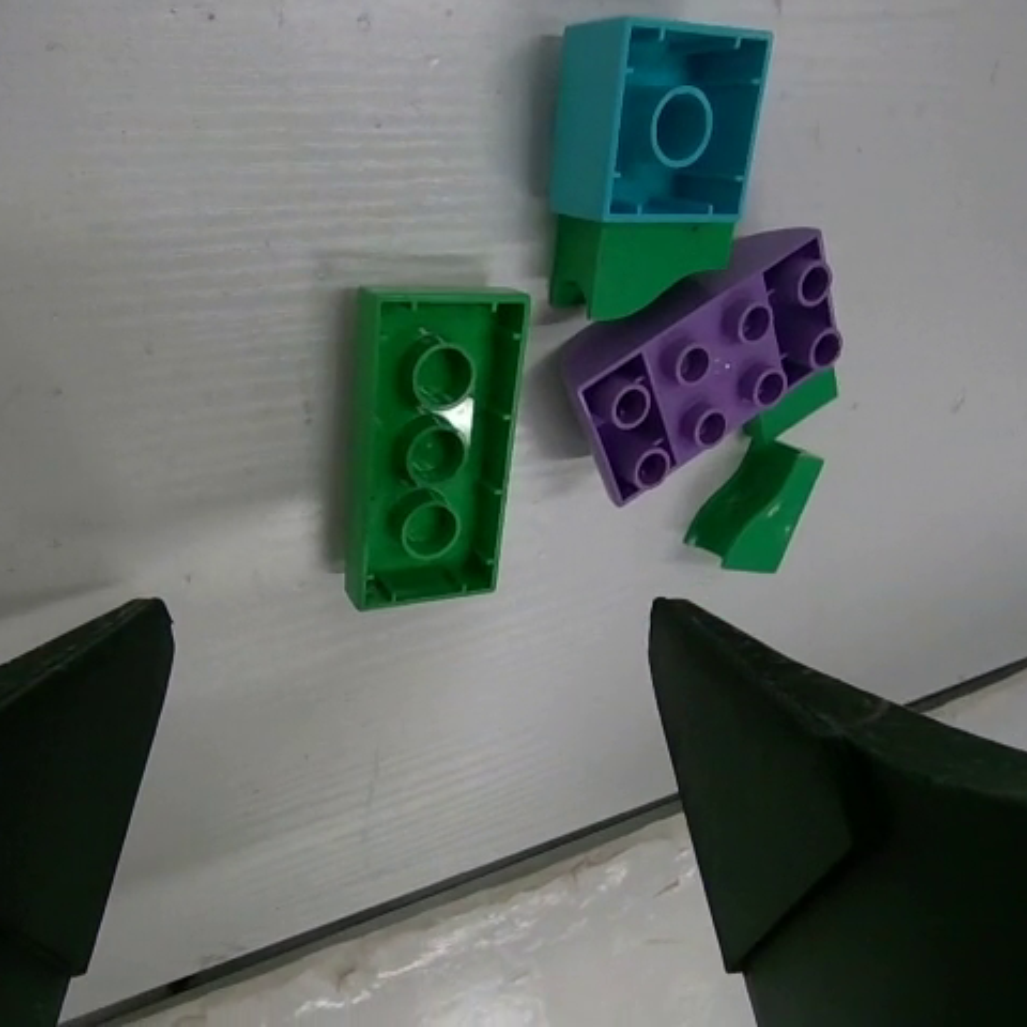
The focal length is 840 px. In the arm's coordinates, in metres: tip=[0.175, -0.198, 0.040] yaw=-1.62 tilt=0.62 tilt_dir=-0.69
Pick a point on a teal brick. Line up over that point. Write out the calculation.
Teal brick: pixel (664, 127)
Spot straight below the gripper: (359, 562)
Gap right in the image ≈ 0.058 m
Gap up in the image ≈ 0.080 m
Image right, in the arm's axes = (cos(yaw), sin(yaw)) = (cos(-1.62), sin(-1.62)) = (-0.049, -0.999)
Image up, in the arm's axes = (-sin(yaw), cos(yaw)) = (0.999, -0.049)
Move = gap right × image right + gap up × image up = 0.058 × (-0.049, -0.999) + 0.080 × (0.999, -0.049) = (0.077, -0.062) m
New position = tip + move = (0.175, -0.198) + (0.077, -0.062) = (0.252, -0.260) m
Distance to move = √(0.077² + (-0.062)²) = 0.099 m
Lined up before moving (within 0.02 m)? 0.099 ≥ 0.02, so no
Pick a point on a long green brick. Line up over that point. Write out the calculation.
Long green brick: pixel (431, 448)
Spot straight below the gripper: (359, 562)
Gap right in the image ≈ 0.016 m
Gap up in the image ≈ 0.022 m
Image right, in the arm's axes = (cos(yaw), sin(yaw)) = (cos(-1.62), sin(-1.62)) = (-0.049, -0.999)
Image up, in the arm's axes = (-sin(yaw), cos(yaw)) = (0.999, -0.049)
Move = gap right × image right + gap up × image up = 0.016 × (-0.049, -0.999) + 0.022 × (0.999, -0.049) = (0.021, -0.017) m
New position = tip + move = (0.175, -0.198) + (0.021, -0.017) = (0.196, -0.215) m
Distance to move = √(0.021² + (-0.017)²) = 0.027 m
Lined up before moving (within 0.02 m)? 0.027 ≥ 0.02, so no
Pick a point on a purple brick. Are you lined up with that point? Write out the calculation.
Purple brick: pixel (709, 364)
Spot straight below the gripper: (359, 562)
Gap right in the image ≈ 0.070 m
Gap up in the image ≈ 0.037 m
Image right, in the arm's axes = (cos(yaw), sin(yaw)) = (cos(-1.62), sin(-1.62)) = (-0.049, -0.999)
Image up, in the arm's axes = (-sin(yaw), cos(yaw)) = (0.999, -0.049)
Move = gap right × image right + gap up × image up = 0.070 × (-0.049, -0.999) + 0.037 × (0.999, -0.049) = (0.034, -0.072) m
New position = tip + move = (0.175, -0.198) + (0.034, -0.072) = (0.209, -0.270) m
Distance to move = √(0.034² + (-0.072)²) = 0.080 m
Lined up (within 0.02 m)? 0.080 ≥ 0.02, so no
